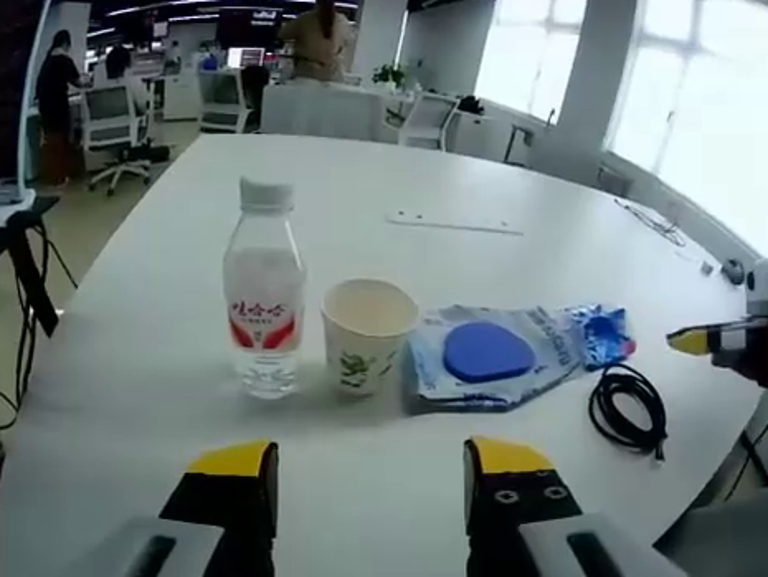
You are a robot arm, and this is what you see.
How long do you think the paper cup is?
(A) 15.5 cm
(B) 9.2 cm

(B) 9.2 cm

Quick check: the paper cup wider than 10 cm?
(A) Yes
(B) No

(B) No

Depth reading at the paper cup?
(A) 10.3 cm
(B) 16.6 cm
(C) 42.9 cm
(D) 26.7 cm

(D) 26.7 cm

